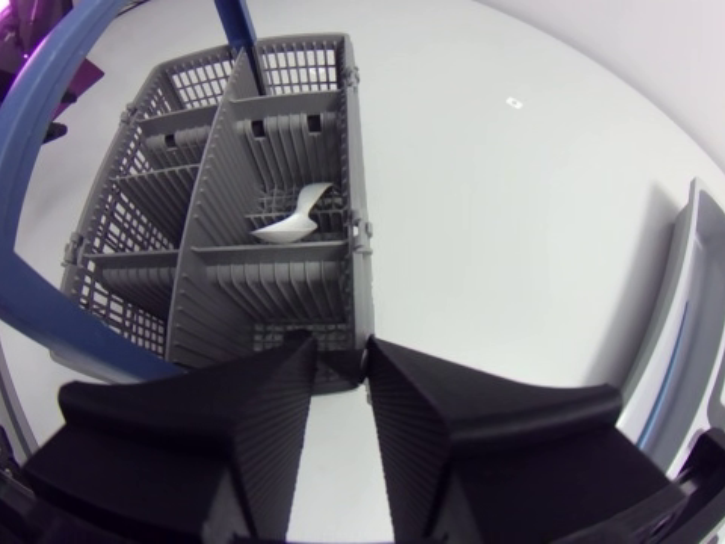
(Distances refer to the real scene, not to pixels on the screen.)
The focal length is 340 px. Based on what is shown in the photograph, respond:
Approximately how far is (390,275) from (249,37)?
0.20 metres

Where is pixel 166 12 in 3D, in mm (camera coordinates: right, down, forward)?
(-411, -548, 484)

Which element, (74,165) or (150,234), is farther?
(74,165)

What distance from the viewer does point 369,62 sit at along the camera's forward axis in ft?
1.17

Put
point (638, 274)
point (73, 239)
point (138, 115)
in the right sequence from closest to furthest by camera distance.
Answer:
1. point (73, 239)
2. point (138, 115)
3. point (638, 274)

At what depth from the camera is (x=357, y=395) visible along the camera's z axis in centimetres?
21.9

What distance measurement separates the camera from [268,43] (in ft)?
0.64

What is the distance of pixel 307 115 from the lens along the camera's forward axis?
0.628 ft

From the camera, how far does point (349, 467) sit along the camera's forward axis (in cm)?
19.9

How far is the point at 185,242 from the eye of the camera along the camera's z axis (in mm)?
136

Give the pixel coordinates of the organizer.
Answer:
(707, 348)

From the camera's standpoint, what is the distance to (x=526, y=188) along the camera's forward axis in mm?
284

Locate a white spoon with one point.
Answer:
[292, 219]

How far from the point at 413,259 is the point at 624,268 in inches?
8.13

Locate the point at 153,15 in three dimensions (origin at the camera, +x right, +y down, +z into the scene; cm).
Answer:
(-45.3, -55.7, 48.8)

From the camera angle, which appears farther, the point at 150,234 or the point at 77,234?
the point at 150,234

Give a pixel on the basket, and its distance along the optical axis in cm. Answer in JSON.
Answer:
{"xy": [224, 227], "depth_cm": 17.6}

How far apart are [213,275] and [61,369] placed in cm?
23.1

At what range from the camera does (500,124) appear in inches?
12.44

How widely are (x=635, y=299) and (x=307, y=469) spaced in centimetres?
30.4
